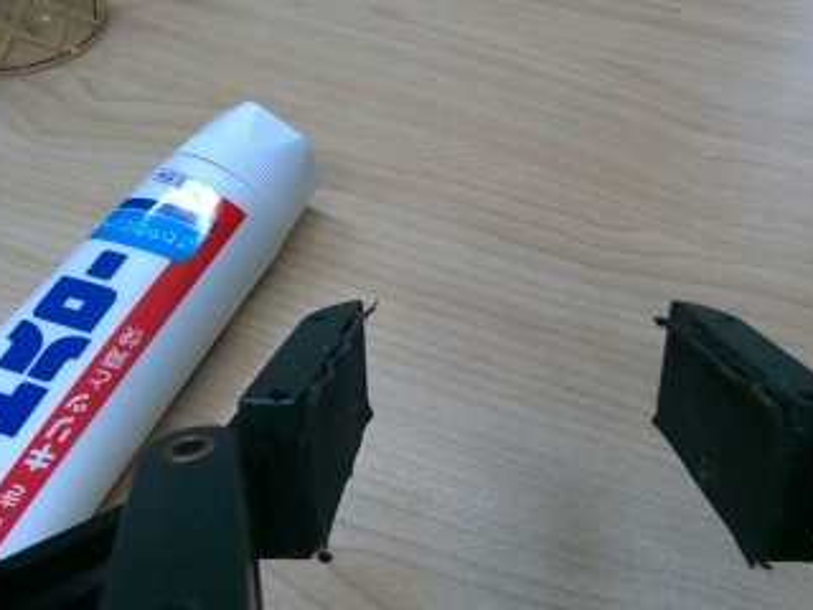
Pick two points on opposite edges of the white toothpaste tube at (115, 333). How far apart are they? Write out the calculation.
Physical span ≈ 4.2 cm
Opposite edges: (53, 271), (177, 395)
Span in the image = √((177 - 53)² + (395 - 271)²) = 175 px
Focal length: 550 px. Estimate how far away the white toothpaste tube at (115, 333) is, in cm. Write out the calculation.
Distance = focal length × physical span / span in the image = 550 × 4.2 / 175 = 13.2 cm
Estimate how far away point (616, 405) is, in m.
0.154
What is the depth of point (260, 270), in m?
0.161
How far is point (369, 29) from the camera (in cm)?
25.6
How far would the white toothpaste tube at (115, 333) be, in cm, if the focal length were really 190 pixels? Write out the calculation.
Distance = focal length × physical span / span in the image = 190 × 4.2 / 175 = 4.6 cm
